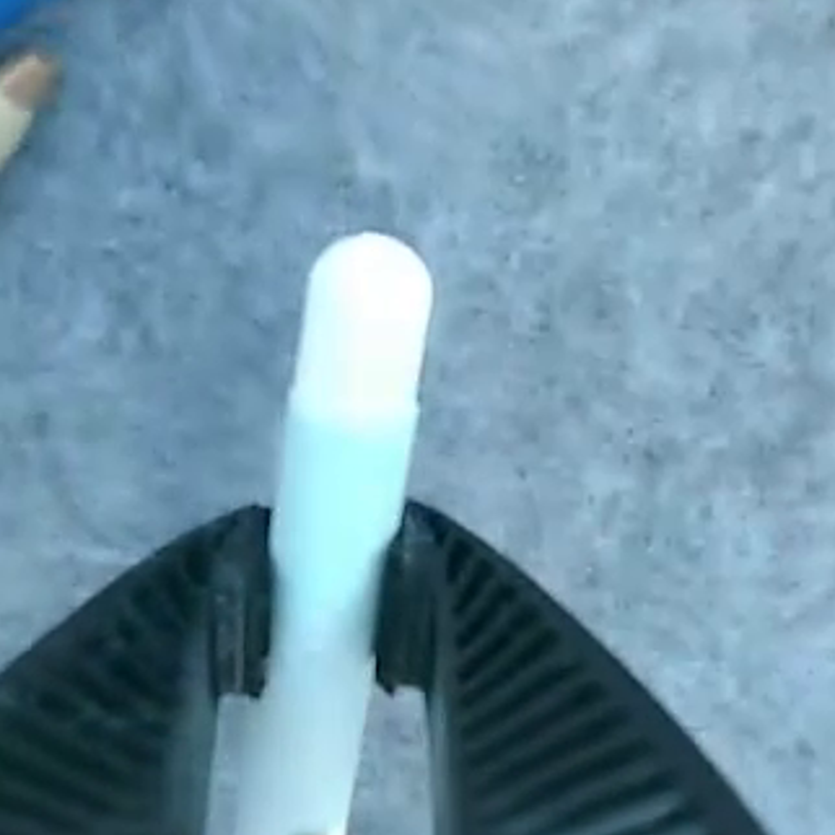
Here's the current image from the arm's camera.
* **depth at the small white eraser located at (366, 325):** 11 centimetres
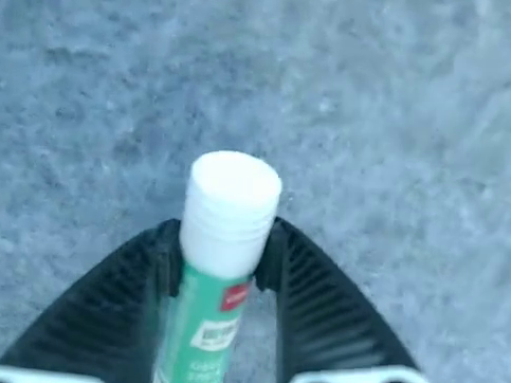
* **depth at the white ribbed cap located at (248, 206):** 11 centimetres
